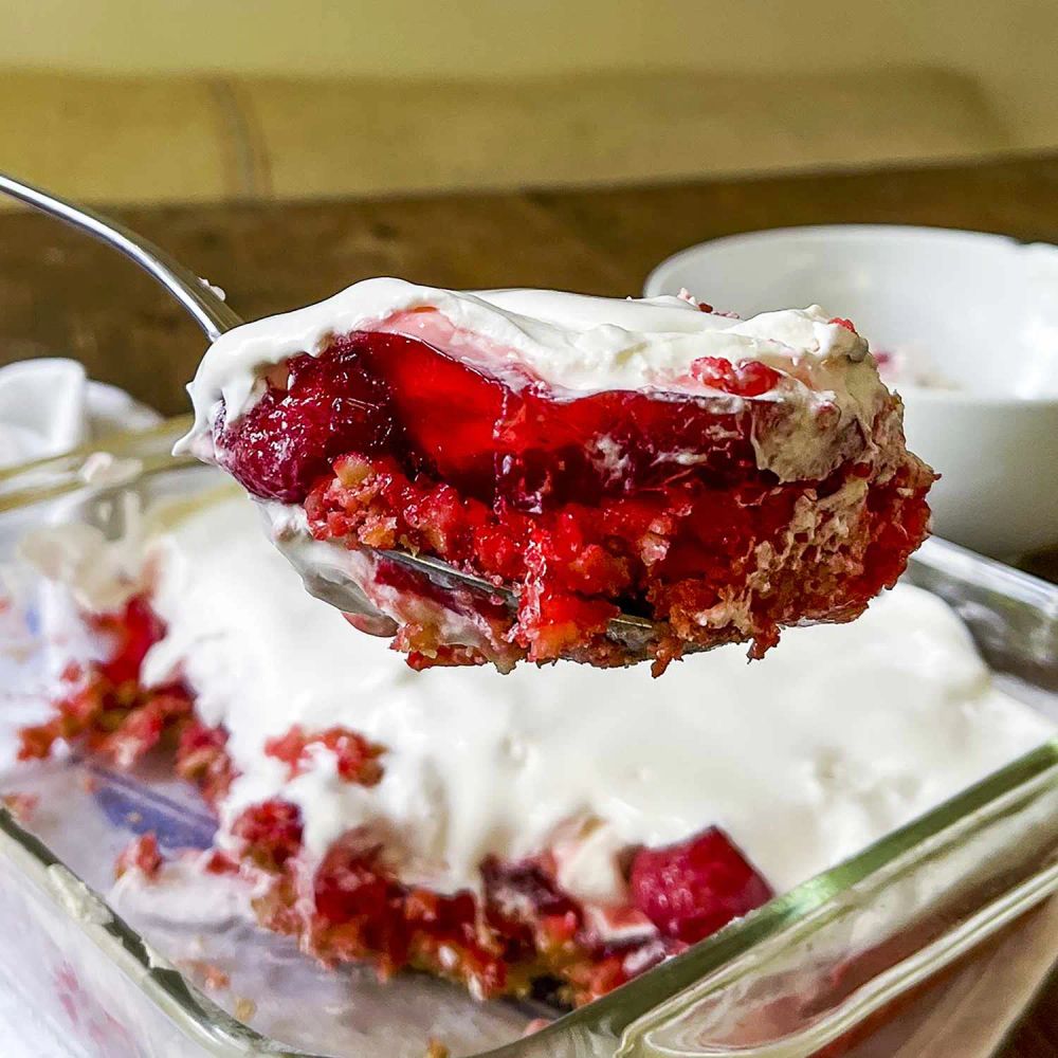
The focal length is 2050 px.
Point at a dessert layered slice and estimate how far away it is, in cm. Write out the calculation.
Location: (568, 464)
Opposite edges: (193, 433), (923, 502)
Apparent size = sqrt((923 - 193)^2 + (502 - 433)^2) = 733 px
Real size: about 8.4 cm
Distance = focal length * real size / apparent size = 2050 * 8.4 / 733 = 23.5 cm
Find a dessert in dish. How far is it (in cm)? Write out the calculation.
Location: (512, 763)
Opposite edges: (23, 733), (1038, 741)
Apparent size = sqrt((1038 - 23)^2 + (741 - 733)^2) = 1015 px
Real size: about 14.9 cm
Distance = focal length * real size / apparent size = 2050 * 14.9 / 1015 = 30.1 cm
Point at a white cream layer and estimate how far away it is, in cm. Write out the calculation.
Location: (564, 352)
Opposite edges: (215, 342), (871, 363)
Apparent size = sqrt((871 - 215)^2 + (363 - 342)^2) = 656 px
Real size: about 7.5 cm
Distance = focal length * real size / apparent size = 2050 * 7.5 / 656 = 23.4 cm
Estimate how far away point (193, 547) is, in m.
0.347
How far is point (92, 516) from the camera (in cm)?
35.1
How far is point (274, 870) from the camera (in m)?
0.295
